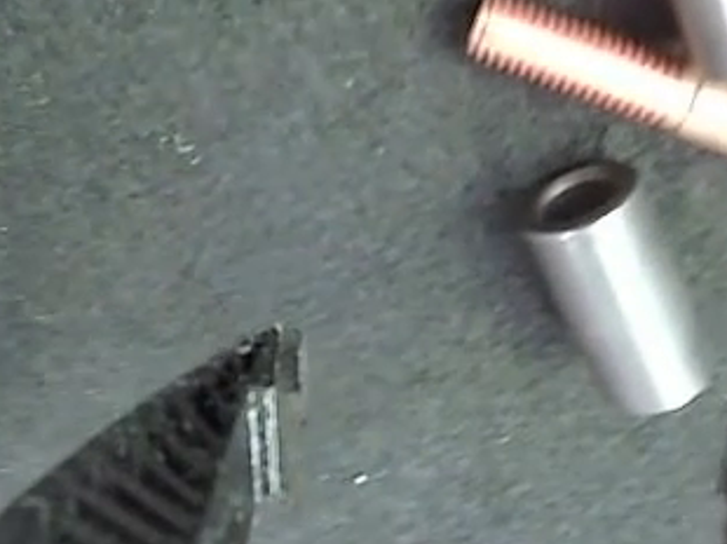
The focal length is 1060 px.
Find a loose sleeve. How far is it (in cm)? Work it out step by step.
Location: (620, 294)
Opposite edges: (558, 313), (672, 268)
Size in the image = sqrt((672 - 558)^2 + (313 - 268)^2) = 123 px
Real size: about 1.9 cm
Depth = focal length * real size / size in the image = 1060 * 1.9 / 123 = 16.4 cm
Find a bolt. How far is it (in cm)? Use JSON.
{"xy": [725, 120], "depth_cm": 15.0}
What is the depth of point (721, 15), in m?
0.136
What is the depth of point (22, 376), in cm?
19.1
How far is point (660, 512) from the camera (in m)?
0.199
